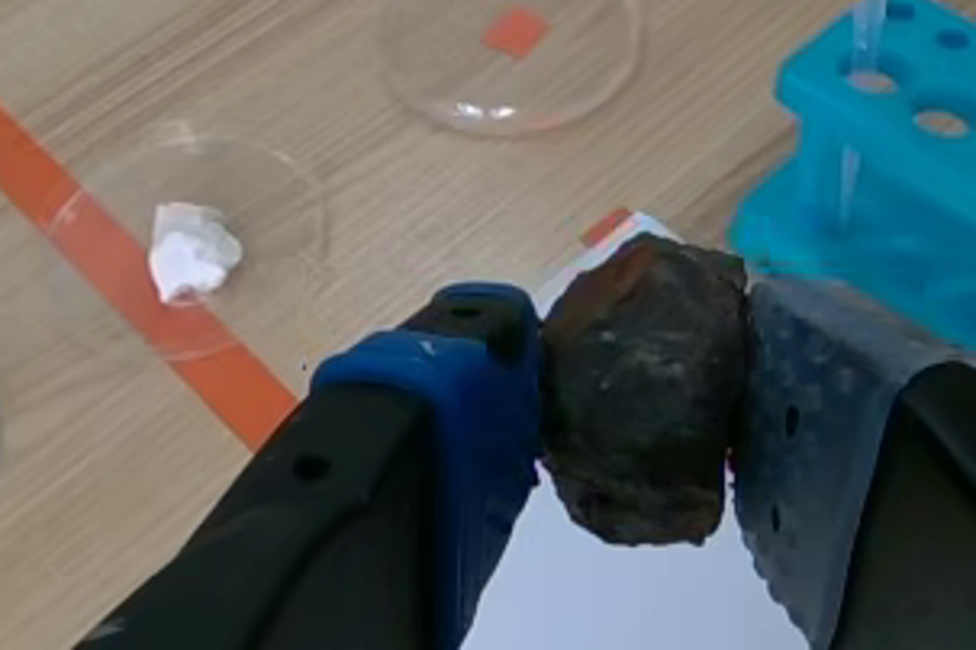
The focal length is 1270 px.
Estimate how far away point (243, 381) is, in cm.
36.1
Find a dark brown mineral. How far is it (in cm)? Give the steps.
Pixel: (645, 394)
Edge pixels: (645, 236), (645, 545)
Apparent span = 545 - 236 = 309 px
True span ~ 3.6 cm
Depth = focal length * true span / apparent span = 1270 * 3.6 / 309 = 14.8 cm
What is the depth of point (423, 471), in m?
0.113
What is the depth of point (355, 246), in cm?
38.8
